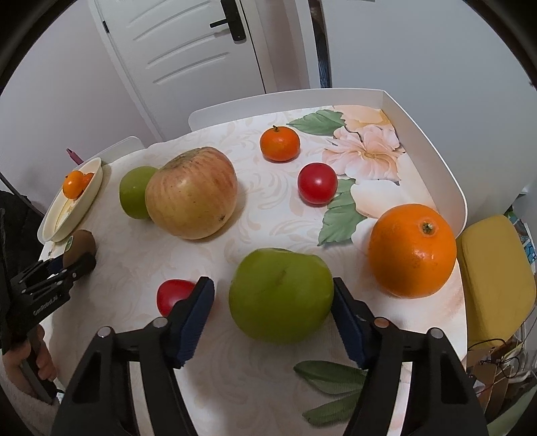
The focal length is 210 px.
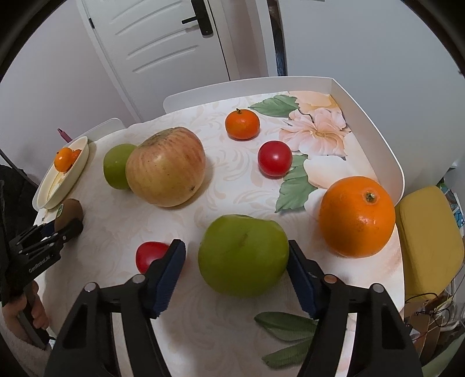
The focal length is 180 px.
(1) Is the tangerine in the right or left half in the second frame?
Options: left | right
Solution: right
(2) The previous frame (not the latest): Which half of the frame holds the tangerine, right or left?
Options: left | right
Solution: right
